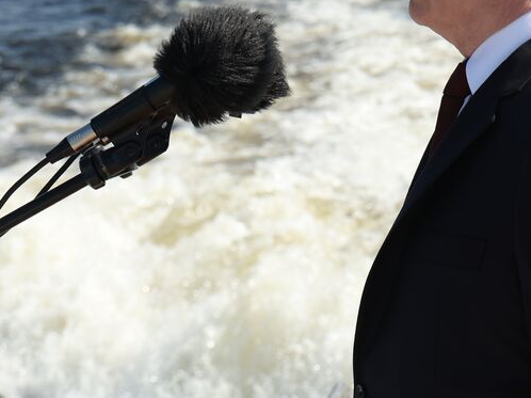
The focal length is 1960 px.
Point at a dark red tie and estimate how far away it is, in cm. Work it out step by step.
Pixel: (449, 106)
Endpoints: (427, 159), (466, 61)
Size in the image = sqrt((466 - 427)^2 + (159 - 61)^2) = 105 px
Real size: about 12.3 cm
Distance from the camera = focal length * real size / size in the image = 1960 * 12.3 / 105 = 229.6 cm
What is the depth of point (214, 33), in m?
2.22
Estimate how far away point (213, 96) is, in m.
2.20
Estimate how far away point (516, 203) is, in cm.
204.0
